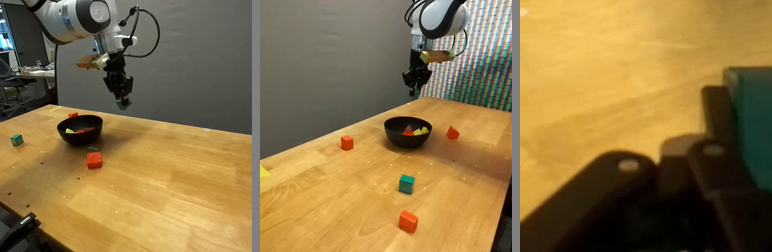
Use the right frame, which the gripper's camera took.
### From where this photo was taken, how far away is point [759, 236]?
0.091 metres

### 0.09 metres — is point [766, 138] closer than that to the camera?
no

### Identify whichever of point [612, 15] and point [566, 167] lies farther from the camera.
point [566, 167]

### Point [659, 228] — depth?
0.121 metres

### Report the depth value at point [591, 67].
0.315 metres

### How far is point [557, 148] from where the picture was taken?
0.348 metres

